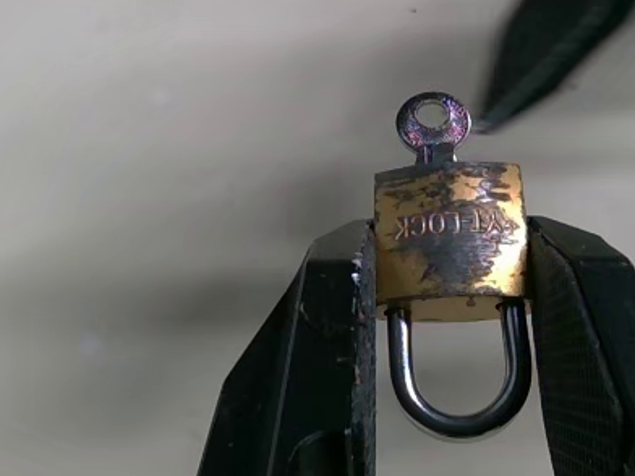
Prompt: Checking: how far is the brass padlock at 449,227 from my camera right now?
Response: 9.3cm.

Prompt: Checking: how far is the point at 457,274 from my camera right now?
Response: 9.1cm.

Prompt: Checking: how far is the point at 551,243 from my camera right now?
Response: 8.3cm.

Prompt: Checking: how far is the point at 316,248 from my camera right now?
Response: 8.4cm.

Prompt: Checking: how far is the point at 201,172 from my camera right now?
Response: 19.1cm.

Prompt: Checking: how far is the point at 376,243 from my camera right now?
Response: 9.6cm.

